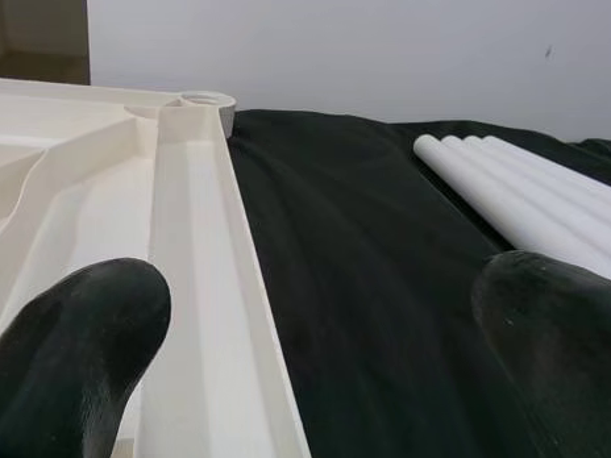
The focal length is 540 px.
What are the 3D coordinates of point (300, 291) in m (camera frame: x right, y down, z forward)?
(-0.003, 0.035, 0.304)

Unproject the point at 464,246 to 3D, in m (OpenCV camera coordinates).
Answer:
(0.106, 0.012, 0.366)

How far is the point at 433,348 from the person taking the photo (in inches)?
10.57

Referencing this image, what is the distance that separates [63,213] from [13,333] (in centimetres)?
29.1

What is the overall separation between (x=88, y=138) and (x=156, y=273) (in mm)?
336

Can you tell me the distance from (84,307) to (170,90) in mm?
547

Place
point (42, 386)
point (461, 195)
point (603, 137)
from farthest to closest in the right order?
point (603, 137), point (461, 195), point (42, 386)

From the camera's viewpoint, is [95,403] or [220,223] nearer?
[95,403]

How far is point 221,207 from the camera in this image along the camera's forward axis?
1.228ft

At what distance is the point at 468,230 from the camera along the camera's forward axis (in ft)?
1.31

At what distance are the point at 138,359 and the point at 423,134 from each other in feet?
1.90

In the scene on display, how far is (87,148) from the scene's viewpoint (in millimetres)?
392

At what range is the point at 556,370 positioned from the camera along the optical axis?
8.1 centimetres

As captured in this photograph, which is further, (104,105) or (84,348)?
(104,105)

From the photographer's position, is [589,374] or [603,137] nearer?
[589,374]

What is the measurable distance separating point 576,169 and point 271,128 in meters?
0.34

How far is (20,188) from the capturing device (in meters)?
0.33

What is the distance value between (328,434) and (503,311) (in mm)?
138

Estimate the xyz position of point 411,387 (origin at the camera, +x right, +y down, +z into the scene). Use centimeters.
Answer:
(4.8, 7.1, 24.4)

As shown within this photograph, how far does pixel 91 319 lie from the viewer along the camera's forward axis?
73 millimetres

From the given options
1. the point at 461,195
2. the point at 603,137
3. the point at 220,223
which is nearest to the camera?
the point at 220,223

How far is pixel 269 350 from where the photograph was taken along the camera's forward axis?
0.24 m

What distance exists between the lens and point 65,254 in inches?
11.57
